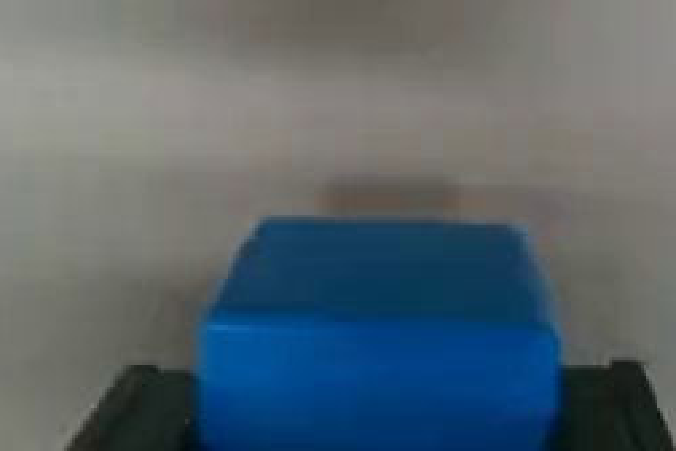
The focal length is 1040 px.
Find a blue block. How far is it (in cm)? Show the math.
Position in the image: (379, 358)
Edges: (201, 430), (545, 439)
Span in the image = sqrt((545 - 201)^2 + (439 - 430)^2) = 344 px
Physical span: about 4.1 cm
Depth = focal length * physical span / span in the image = 1040 * 4.1 / 344 = 12.4 cm
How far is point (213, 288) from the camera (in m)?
0.233
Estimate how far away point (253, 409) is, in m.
0.123
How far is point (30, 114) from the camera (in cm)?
22.4
